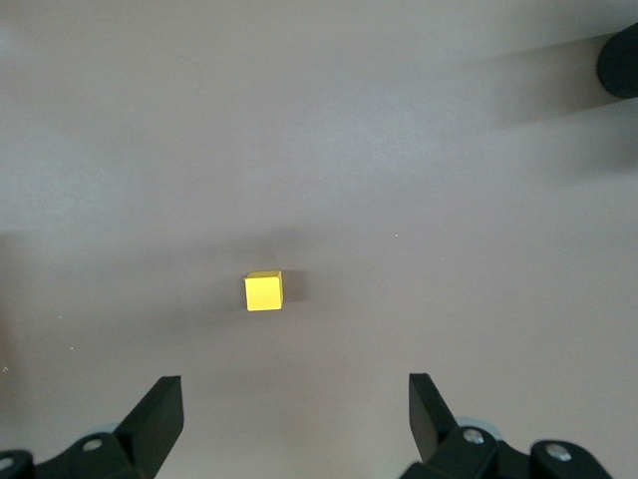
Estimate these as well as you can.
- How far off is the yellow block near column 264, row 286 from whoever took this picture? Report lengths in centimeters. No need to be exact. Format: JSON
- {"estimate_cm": 56}
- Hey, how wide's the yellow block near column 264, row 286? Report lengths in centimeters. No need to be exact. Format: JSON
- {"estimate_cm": 5}
